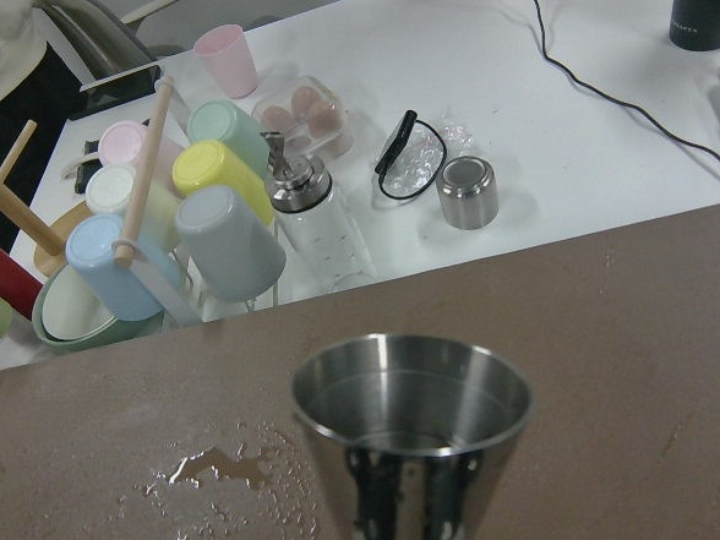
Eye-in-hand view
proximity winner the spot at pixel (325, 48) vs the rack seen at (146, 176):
rack seen at (146, 176)
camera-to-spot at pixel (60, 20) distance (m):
1.086
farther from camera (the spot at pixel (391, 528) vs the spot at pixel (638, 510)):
spot at pixel (638, 510)
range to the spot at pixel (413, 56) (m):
0.790
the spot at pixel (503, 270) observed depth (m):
0.406
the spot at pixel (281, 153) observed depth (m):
0.413
